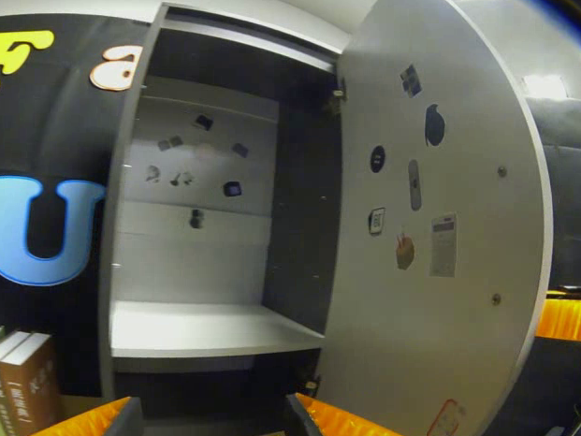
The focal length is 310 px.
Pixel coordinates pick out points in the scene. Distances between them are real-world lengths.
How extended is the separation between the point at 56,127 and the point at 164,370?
0.77 m

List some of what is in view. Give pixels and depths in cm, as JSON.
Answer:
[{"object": "cabinet door", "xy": [438, 227], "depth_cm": 34.6}, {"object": "shelf", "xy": [205, 327], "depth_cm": 45.5}]

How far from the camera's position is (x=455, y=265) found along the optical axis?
12.38 inches

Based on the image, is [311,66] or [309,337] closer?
[309,337]

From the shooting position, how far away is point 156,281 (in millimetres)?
601

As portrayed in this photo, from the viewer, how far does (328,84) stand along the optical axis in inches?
23.71

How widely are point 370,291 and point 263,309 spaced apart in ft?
1.10

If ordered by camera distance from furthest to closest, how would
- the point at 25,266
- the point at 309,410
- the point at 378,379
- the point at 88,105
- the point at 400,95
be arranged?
the point at 88,105 > the point at 25,266 > the point at 400,95 > the point at 378,379 > the point at 309,410

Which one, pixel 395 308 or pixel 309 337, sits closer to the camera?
pixel 395 308

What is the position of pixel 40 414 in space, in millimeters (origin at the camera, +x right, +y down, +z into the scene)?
(-407, 379, 266)

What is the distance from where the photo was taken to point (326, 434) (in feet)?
0.29

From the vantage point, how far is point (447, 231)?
33.3 cm

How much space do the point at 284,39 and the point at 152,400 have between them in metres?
0.87

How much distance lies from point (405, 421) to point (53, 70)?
1186mm

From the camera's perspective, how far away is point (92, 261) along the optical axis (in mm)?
639

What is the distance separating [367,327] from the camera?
1.327 feet

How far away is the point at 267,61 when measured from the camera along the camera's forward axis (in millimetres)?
569

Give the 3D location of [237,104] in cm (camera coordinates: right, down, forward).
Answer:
(-12.6, -35.9, 76.5)
